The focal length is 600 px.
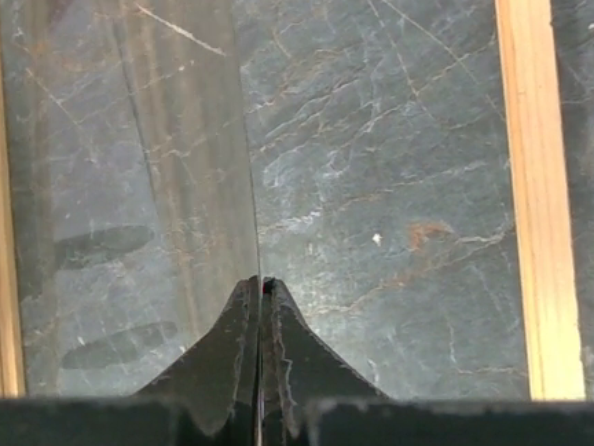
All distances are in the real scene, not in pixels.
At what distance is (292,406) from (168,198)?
10.27 inches

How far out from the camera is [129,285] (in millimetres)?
332

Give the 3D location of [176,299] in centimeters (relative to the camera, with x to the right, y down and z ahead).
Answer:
(-6.6, 4.1, 32.0)

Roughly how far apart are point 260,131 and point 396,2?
0.287 feet

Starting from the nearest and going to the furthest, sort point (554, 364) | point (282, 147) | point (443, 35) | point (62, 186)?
point (554, 364), point (443, 35), point (282, 147), point (62, 186)

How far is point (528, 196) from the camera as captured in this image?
0.235 m

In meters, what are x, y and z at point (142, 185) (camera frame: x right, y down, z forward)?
(-0.086, -0.021, 0.327)

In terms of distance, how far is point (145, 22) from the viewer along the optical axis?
0.323m

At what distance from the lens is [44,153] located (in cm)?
35.6

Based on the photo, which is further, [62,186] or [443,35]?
[62,186]

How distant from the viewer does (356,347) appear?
281 mm

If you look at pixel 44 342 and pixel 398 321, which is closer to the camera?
pixel 398 321

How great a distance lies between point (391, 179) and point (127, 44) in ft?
0.553

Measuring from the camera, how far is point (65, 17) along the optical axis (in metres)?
0.346

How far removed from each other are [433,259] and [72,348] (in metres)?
0.221

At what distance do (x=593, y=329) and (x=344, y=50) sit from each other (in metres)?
0.161

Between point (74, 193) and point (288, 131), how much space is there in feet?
0.463

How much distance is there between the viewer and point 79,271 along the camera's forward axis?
1.138 ft

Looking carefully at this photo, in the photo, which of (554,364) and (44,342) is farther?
(44,342)

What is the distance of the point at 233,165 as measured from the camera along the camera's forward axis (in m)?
0.304

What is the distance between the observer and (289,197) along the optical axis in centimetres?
29.3

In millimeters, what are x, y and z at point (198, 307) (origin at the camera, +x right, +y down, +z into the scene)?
(-53, 45, 314)

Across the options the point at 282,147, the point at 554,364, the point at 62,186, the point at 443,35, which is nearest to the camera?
the point at 554,364
